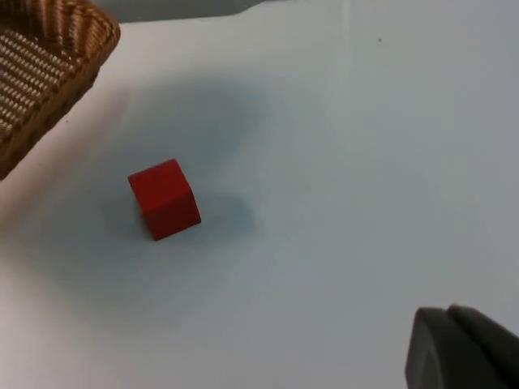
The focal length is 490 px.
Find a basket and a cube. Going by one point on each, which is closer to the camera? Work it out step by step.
Basket: at (49, 66), depth ~ 51.6 cm
Cube: at (165, 199), depth ~ 45.0 cm
Depths: 45.0 < 51.6
Closer to the camera: cube
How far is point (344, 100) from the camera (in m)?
0.58
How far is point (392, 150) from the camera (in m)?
0.53
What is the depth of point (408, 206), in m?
0.48
